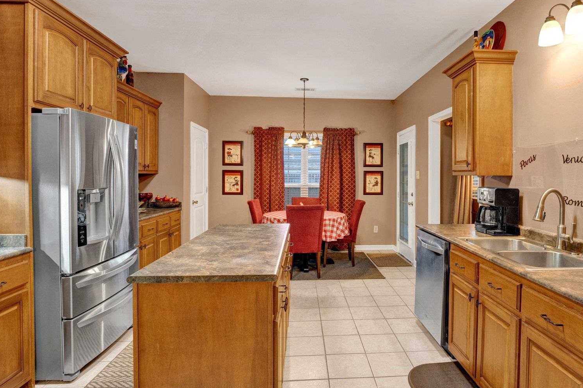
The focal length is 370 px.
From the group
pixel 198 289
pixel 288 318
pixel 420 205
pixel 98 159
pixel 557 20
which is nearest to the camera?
pixel 198 289

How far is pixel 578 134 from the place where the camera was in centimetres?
192

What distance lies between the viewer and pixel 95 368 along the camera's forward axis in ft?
8.70

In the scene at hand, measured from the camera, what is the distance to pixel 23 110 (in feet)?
7.26

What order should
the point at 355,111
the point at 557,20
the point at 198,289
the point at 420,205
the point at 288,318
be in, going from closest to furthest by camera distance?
the point at 198,289
the point at 557,20
the point at 288,318
the point at 420,205
the point at 355,111

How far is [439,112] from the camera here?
13.0ft

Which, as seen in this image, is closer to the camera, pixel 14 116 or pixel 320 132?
pixel 14 116

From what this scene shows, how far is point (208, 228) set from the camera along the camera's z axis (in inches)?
243

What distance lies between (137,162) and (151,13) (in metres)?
1.21

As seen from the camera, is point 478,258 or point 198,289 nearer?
point 198,289

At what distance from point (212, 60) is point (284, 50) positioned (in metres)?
0.94

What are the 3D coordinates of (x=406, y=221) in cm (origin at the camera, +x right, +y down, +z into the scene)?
(178, 42, 554)

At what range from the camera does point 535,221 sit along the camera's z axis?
2316 mm

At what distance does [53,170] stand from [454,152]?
287 centimetres

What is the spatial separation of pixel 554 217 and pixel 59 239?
2.97 meters

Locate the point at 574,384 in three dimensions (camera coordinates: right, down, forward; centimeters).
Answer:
(101, 68, 127)

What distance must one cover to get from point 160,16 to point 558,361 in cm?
341

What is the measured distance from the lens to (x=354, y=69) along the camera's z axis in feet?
14.3

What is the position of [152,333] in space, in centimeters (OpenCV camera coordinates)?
(-56, 57, 163)

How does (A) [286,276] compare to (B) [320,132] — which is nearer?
(A) [286,276]

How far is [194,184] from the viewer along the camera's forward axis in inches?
208

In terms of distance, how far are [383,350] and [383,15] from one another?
8.45 ft

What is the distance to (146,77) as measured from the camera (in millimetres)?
4823
